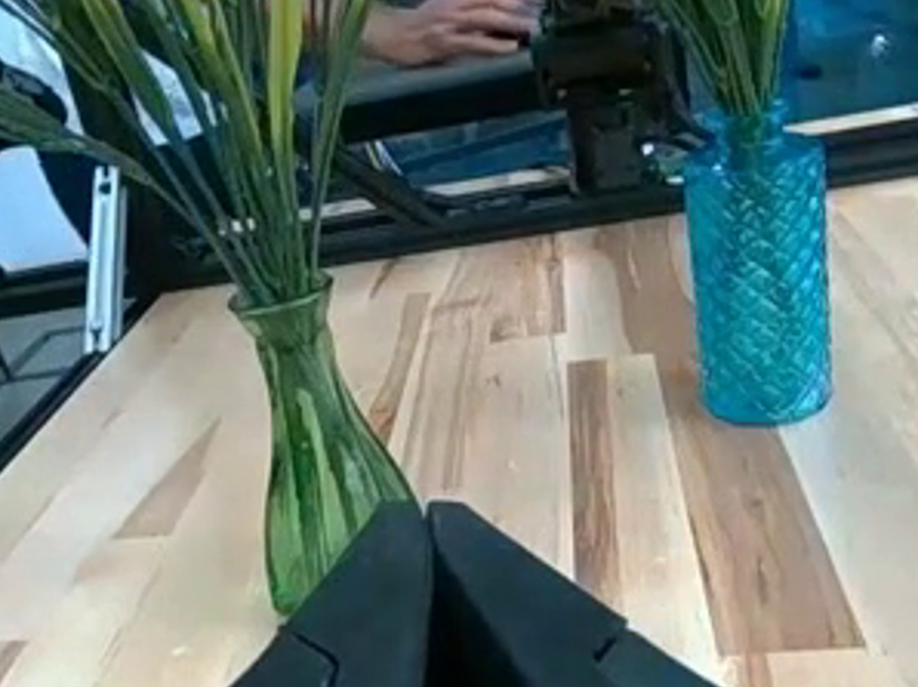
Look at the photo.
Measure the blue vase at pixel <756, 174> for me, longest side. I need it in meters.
about 0.132 m
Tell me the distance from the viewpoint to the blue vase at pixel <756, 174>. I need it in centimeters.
about 39.3 cm
